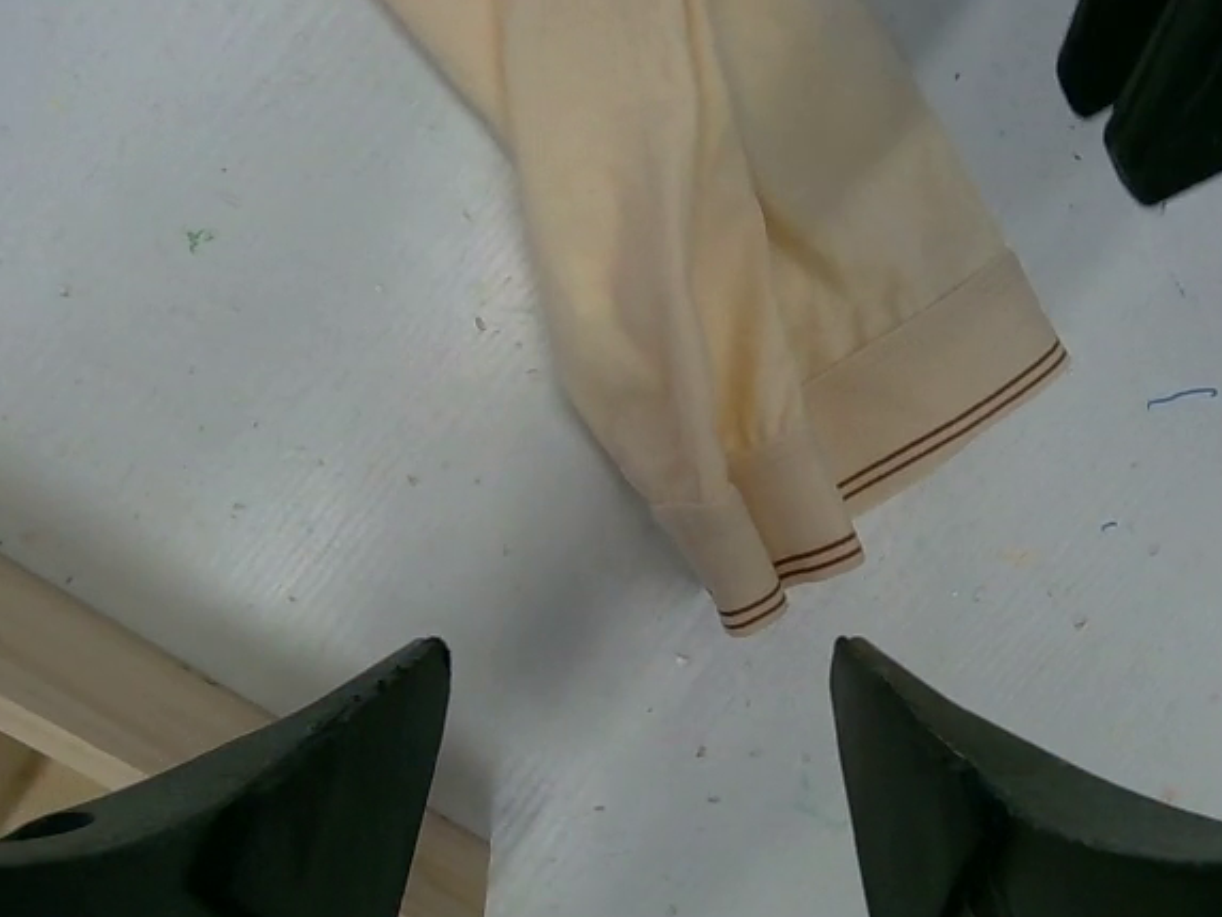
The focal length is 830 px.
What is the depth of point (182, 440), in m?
0.20
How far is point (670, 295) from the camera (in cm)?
19.0
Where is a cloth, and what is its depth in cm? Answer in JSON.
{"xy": [689, 265], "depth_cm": 19.2}
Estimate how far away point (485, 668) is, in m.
0.23
